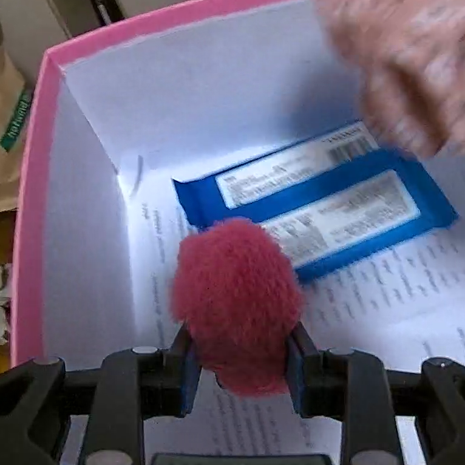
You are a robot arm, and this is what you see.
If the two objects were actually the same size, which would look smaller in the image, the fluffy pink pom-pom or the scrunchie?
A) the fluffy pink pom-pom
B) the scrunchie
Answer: A)
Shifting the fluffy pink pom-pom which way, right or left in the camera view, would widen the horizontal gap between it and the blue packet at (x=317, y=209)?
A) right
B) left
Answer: B)
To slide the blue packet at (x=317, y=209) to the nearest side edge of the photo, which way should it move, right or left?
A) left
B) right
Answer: B)
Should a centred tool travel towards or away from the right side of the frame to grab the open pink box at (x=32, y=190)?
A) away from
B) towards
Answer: A)
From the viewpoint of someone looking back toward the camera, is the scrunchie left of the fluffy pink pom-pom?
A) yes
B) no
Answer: A)
